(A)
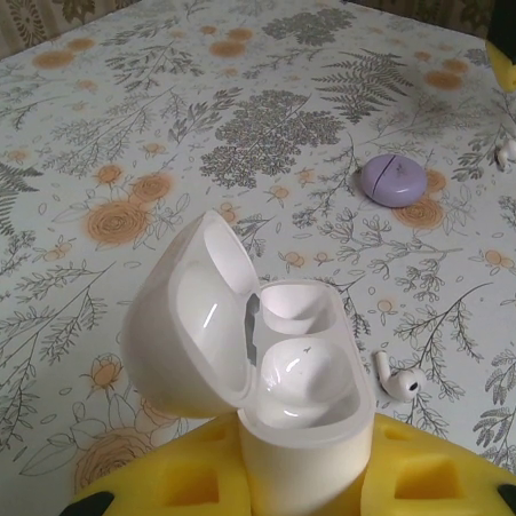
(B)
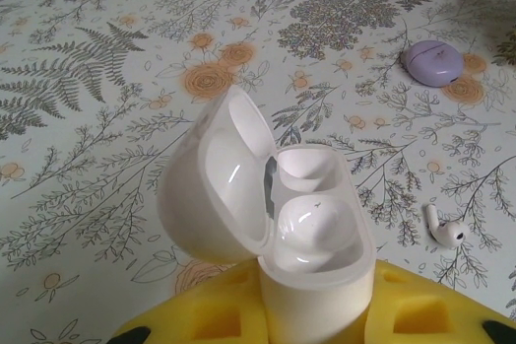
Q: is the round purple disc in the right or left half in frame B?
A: Right.
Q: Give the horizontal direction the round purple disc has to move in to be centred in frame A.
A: Left.
